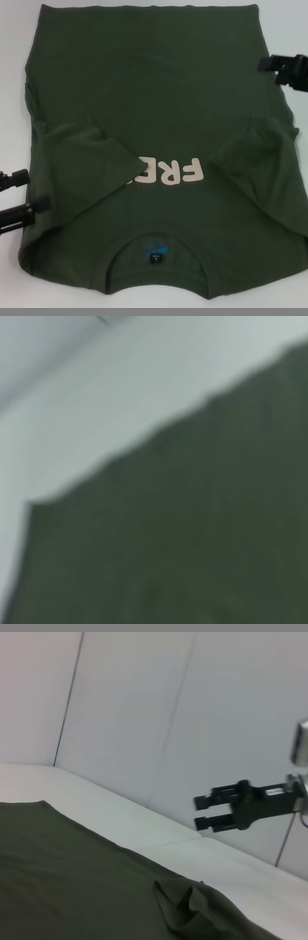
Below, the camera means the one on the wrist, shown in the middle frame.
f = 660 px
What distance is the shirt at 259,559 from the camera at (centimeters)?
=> 45.7
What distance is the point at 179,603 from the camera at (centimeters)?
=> 49.0
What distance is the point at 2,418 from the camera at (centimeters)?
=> 109.5
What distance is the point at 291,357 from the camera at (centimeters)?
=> 57.4
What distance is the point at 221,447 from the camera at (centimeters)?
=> 57.0
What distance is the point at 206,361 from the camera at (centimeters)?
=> 68.2
